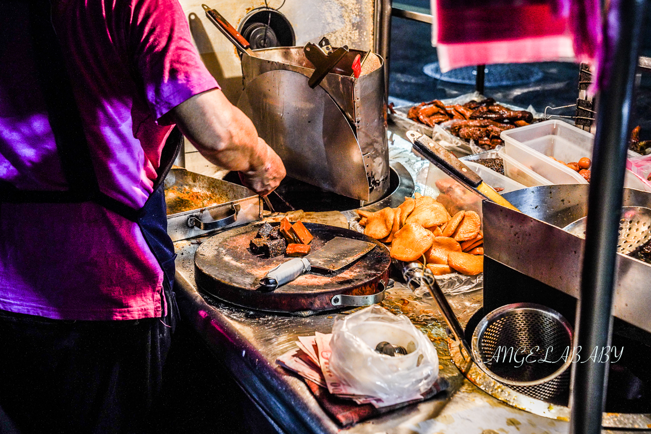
- Give an estimate of the distance between the perforated metal strainer at column 512, row 342 and pixel column 646, row 313.
1. 0.24 m
2. 0.06 m
3. 0.12 m
- 1. 0.24 m
- Is the metal cleaver further back in the scene than the plastic storage container at column 559, row 149?
1. Yes
2. No
- 2. No
- Let me know whether the perforated metal strainer at column 512, row 342 is farther from the camera than 0.6 m.
1. No
2. Yes
- 2. Yes
- The cloth on counter at column 364, row 410 is how far from the camera?
1. 0.47 m
2. 0.28 m
3. 0.77 m
4. 1.27 m
- 4. 1.27 m
- Depth of pixel column 646, row 313 from the viewer?
1. 2.50 m
2. 1.25 m
- 2. 1.25 m
